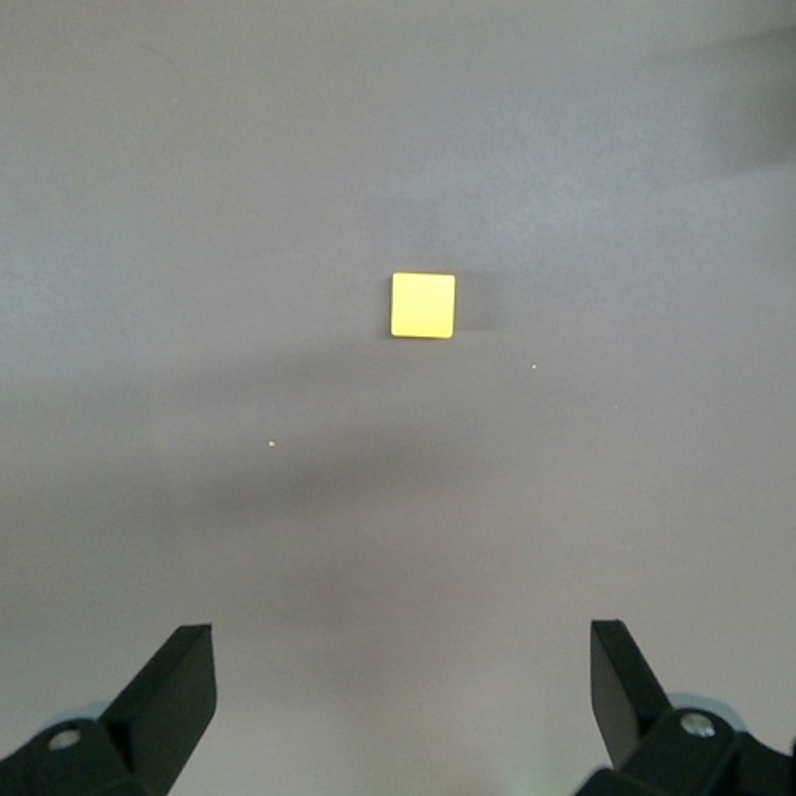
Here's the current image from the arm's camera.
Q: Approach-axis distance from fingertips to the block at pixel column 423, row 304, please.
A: I'd say 359 millimetres.
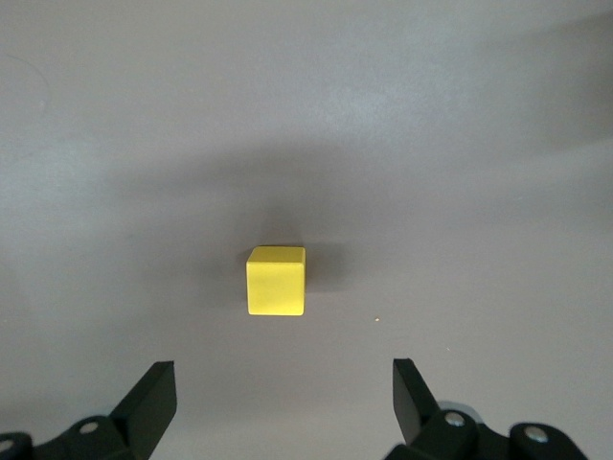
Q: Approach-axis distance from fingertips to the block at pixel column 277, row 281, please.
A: I'd say 156 millimetres.
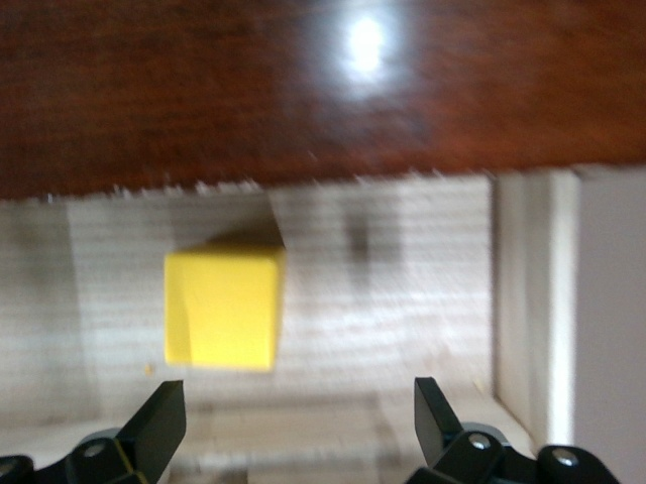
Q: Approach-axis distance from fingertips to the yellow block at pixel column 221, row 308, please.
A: I'd say 10 millimetres.
